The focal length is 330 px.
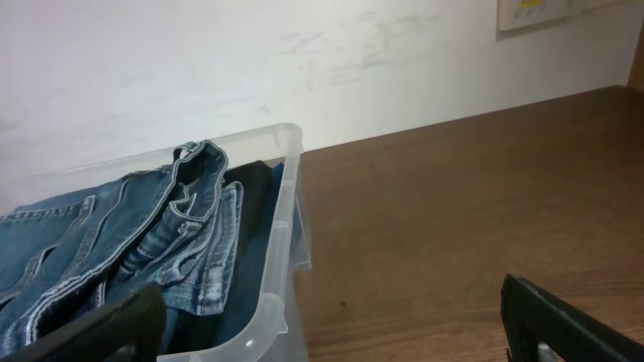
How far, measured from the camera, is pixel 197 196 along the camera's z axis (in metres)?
0.277

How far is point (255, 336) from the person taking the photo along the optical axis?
146mm

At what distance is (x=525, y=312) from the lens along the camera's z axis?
0.257 ft

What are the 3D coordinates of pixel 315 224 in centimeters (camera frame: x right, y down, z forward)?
(-0.5, 5.9, 42.6)

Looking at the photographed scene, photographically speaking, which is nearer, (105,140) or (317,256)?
(317,256)

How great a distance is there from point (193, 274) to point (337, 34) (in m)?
0.460

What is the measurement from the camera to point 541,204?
37.0 cm

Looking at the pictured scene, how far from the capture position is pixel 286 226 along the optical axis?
205mm

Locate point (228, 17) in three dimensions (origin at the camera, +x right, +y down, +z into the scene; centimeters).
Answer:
(-14.5, -26.1, 52.2)

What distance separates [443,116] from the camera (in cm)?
62.1

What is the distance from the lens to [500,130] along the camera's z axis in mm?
552

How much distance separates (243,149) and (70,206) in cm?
17.8

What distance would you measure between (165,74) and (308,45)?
9.87 inches

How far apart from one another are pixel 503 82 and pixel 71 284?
26.40 inches

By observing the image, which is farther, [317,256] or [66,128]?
[66,128]

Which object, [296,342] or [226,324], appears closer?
[226,324]

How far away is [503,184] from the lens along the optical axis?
41.8 centimetres

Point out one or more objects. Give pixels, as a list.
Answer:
- white notice (533, 13)
